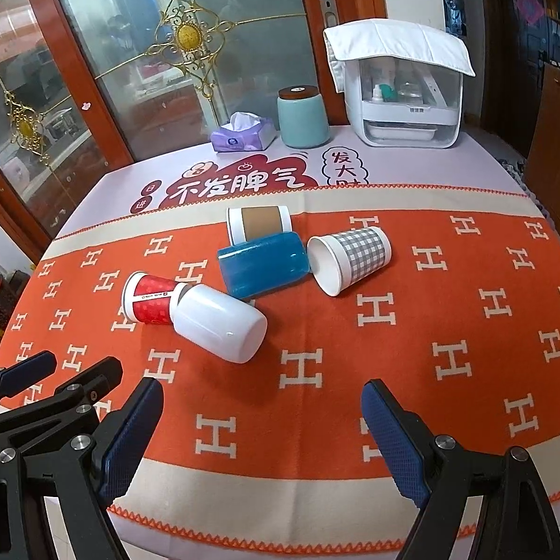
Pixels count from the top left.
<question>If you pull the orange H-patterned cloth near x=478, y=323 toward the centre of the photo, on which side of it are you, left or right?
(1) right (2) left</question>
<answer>2</answer>
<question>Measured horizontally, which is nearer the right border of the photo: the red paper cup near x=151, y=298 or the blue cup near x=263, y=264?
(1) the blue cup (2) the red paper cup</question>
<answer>1</answer>
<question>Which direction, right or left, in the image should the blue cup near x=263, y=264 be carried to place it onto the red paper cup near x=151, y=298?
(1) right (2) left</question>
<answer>2</answer>
